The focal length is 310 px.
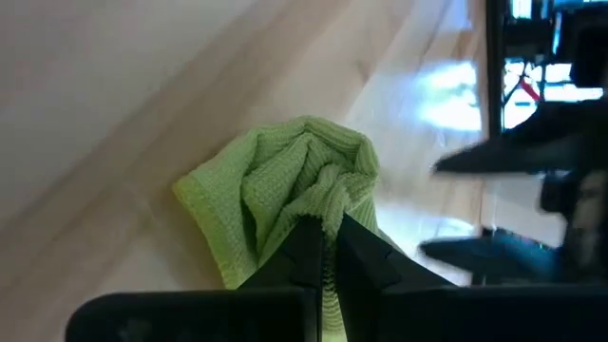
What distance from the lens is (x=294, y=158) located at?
10.6 cm

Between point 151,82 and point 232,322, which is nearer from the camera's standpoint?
point 232,322

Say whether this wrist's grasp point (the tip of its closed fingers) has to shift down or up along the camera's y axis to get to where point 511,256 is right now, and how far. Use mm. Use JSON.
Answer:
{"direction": "down", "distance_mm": 25}

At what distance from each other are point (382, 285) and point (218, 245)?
0.161 ft

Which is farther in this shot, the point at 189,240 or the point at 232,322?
the point at 189,240

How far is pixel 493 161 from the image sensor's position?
15.9cm

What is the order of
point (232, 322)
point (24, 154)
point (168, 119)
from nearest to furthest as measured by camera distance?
point (232, 322), point (24, 154), point (168, 119)

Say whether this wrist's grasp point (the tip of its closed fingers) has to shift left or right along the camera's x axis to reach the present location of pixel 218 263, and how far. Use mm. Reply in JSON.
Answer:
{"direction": "left", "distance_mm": 36}

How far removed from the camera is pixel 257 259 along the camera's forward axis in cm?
10.1

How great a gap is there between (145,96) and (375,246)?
0.066 meters

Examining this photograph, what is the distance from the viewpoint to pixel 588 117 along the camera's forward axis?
15.6 centimetres

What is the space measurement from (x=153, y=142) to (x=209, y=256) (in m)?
0.039

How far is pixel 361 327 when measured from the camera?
7.1cm

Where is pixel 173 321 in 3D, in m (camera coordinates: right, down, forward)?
(-0.015, 0.017, 0.035)

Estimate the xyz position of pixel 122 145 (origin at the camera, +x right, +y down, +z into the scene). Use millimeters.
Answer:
(-41, -6, 70)

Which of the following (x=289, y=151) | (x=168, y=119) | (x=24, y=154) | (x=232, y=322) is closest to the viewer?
(x=232, y=322)

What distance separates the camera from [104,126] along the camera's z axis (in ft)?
0.220

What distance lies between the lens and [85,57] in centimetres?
6.2

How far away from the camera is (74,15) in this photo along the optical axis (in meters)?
0.060

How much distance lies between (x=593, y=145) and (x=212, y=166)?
0.179 m

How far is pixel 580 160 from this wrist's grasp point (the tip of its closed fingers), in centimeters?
13.5

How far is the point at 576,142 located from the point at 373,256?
148 mm

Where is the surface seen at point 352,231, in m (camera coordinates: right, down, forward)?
(0.014, 0.017, 0.087)

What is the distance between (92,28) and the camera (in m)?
0.063

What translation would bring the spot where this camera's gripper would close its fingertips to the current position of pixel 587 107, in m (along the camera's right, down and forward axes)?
(0.138, -0.051, 0.051)

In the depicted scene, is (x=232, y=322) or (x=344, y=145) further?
(x=344, y=145)

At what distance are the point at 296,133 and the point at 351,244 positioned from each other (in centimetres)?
4.7
